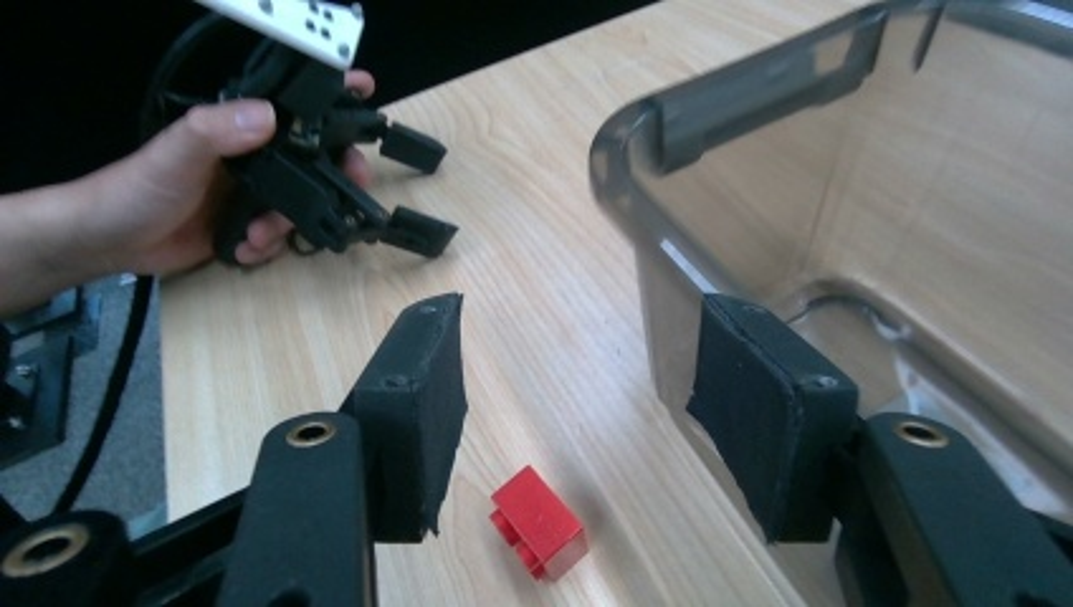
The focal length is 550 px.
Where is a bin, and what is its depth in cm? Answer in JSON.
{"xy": [659, 140], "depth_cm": 18.3}
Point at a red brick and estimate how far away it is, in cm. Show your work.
Location: (540, 524)
Edges: (506, 482), (570, 567)
Size in pixels = √((570 − 506)² + (567 − 482)²) = 106 px
Actual size ≈ 3.9 cm
Distance from the camera = focal length × actual size / size in pixels = 550 × 3.9 / 106 = 20.2 cm
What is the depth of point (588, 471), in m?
0.236
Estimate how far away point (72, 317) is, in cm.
128.6
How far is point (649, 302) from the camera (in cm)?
19.8
